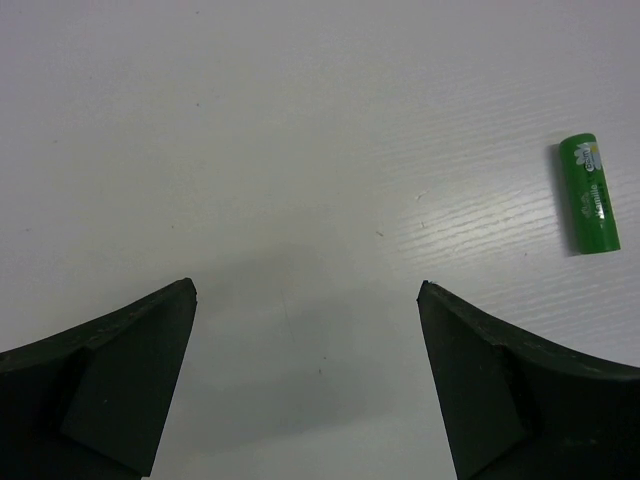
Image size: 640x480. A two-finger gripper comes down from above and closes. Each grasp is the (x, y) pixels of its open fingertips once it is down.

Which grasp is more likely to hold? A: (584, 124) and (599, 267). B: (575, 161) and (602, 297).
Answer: A

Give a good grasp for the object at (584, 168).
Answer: [[547, 202], [616, 189]]

